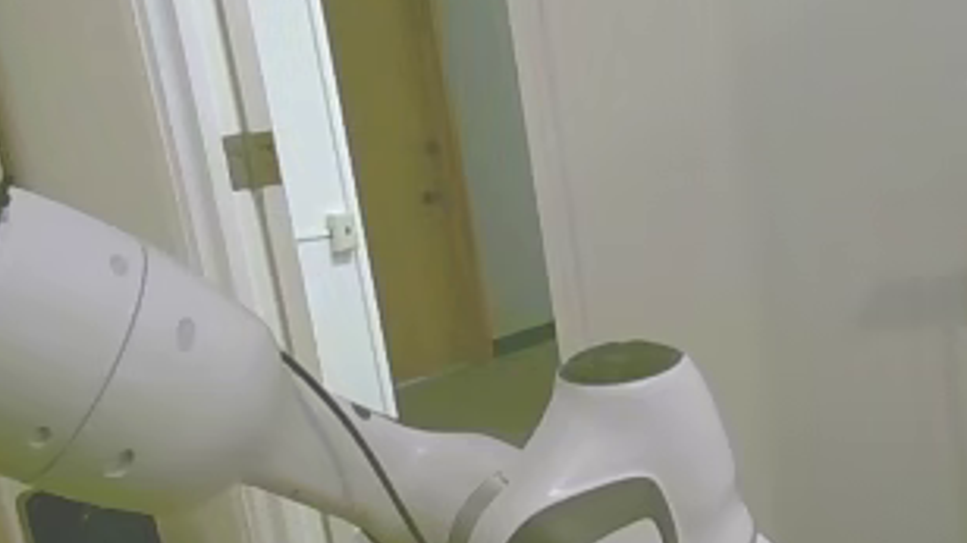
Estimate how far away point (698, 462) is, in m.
0.666
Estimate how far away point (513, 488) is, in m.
0.637
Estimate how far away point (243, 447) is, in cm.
50.7
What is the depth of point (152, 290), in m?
0.477
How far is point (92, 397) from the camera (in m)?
0.459
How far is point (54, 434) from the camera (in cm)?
46.0
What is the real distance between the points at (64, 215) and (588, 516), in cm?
27.5
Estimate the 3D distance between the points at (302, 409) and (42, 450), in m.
0.177
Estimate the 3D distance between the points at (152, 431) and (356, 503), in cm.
20.9
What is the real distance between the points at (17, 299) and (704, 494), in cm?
35.6
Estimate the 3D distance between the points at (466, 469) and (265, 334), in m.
0.180
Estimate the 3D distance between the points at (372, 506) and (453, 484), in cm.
5.2
